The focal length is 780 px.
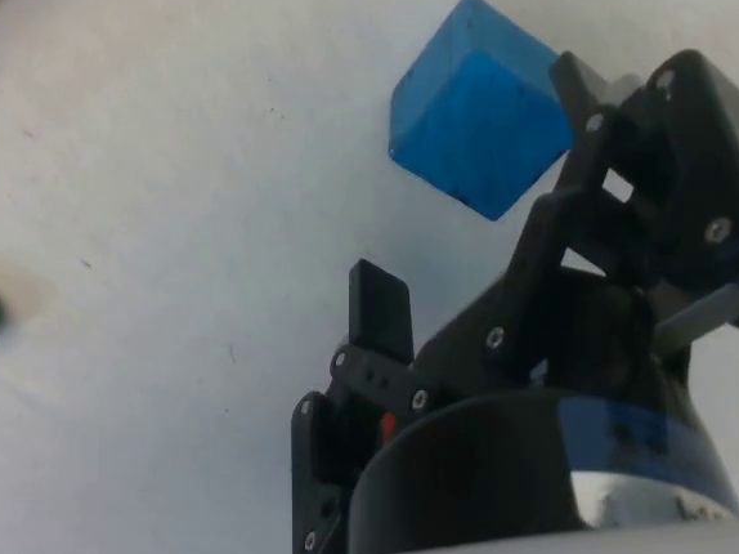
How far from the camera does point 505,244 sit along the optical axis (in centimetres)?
35.7

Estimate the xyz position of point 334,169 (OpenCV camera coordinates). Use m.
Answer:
(-0.015, -0.046, 0.335)

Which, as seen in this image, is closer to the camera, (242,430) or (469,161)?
(469,161)

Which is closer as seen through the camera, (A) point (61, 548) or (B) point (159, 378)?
(B) point (159, 378)

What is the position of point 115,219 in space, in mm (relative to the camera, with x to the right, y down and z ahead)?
(-115, -26, 357)

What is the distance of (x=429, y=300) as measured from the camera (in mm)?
381

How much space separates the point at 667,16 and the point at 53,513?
457 millimetres

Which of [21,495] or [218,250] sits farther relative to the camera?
[21,495]

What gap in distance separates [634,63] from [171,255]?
0.711 ft

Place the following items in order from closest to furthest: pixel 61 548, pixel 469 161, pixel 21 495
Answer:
pixel 469 161
pixel 21 495
pixel 61 548

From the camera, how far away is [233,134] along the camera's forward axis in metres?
0.326

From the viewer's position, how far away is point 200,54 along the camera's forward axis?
0.304m

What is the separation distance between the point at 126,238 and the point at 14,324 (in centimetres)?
8.7

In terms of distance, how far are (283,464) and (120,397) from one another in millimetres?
103

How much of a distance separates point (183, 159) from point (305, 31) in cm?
7.9

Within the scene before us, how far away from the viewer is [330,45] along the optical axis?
0.299m

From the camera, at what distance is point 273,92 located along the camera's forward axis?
0.313 meters

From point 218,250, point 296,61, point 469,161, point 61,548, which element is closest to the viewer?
point 469,161

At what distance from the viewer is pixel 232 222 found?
355 mm

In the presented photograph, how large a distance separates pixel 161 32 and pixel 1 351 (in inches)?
8.19

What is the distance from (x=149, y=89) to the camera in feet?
1.032

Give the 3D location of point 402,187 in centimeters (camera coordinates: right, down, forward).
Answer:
(1.4, -3.9, 33.9)

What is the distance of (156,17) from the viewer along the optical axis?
29.6 centimetres
